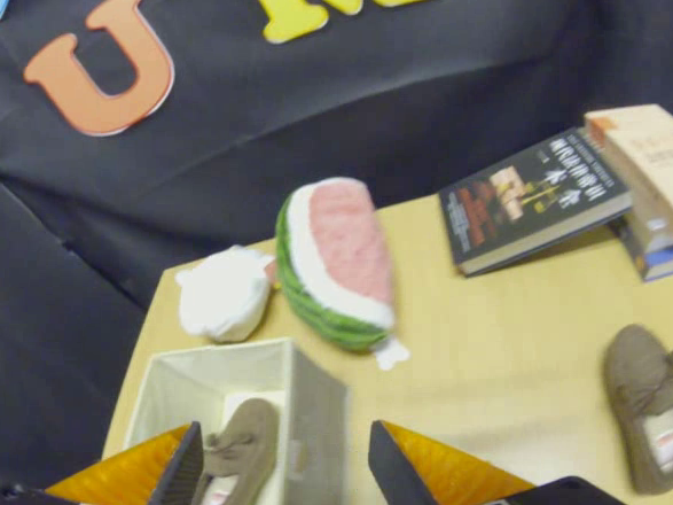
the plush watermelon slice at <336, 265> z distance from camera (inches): 17.2
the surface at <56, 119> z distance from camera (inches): 23.6
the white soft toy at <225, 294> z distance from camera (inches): 19.7
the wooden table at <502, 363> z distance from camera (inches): 15.3
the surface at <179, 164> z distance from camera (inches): 27.7
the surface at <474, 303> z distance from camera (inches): 18.3
